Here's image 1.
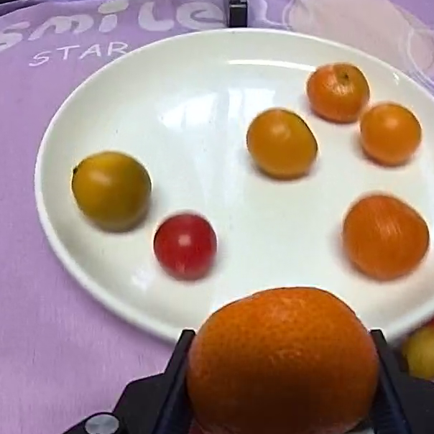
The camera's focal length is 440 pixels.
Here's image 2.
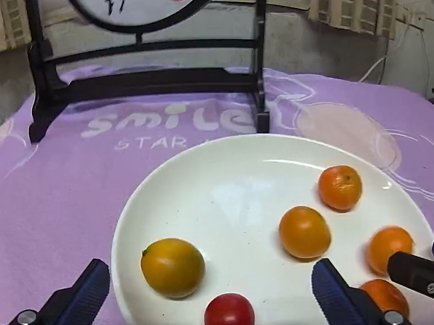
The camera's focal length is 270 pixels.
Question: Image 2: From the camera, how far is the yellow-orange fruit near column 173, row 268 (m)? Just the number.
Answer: 0.154

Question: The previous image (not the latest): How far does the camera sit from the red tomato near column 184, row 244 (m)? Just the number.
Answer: 0.193

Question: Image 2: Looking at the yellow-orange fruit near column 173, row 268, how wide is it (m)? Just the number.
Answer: 0.041

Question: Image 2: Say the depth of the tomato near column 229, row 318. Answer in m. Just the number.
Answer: 0.136

